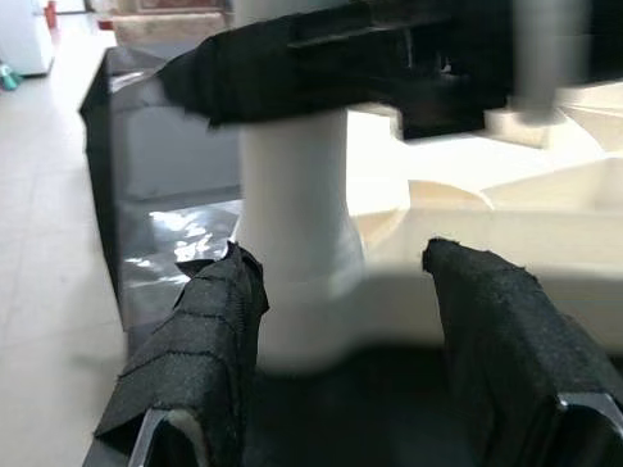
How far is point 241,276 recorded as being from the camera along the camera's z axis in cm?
8.9

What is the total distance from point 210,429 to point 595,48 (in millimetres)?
120

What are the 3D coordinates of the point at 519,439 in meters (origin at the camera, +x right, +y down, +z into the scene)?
(0.026, 0.026, 0.065)

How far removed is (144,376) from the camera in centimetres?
6.6

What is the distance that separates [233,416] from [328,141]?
0.362ft

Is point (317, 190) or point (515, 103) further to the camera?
point (317, 190)

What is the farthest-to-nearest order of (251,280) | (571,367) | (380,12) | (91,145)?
1. (91,145)
2. (380,12)
3. (251,280)
4. (571,367)

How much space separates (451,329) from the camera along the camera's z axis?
9.0 centimetres

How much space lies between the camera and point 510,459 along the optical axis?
68mm

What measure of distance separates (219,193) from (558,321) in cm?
27.9

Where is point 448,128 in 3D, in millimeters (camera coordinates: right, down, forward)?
(37, -28, 139)

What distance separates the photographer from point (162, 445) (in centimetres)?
6.0

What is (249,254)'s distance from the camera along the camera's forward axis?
0.103 meters

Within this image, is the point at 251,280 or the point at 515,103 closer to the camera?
the point at 251,280

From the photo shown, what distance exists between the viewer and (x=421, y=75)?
12.7 centimetres

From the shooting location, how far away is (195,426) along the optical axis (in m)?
0.061

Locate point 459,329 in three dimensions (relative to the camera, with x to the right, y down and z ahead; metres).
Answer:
(0.024, 0.016, 0.086)

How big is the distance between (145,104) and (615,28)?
459 millimetres

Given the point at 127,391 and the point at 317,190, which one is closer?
the point at 127,391

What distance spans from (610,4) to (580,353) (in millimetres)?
92

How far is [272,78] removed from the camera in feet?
0.461

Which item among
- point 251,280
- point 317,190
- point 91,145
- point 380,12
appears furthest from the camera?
point 91,145

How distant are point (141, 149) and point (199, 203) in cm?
11.4
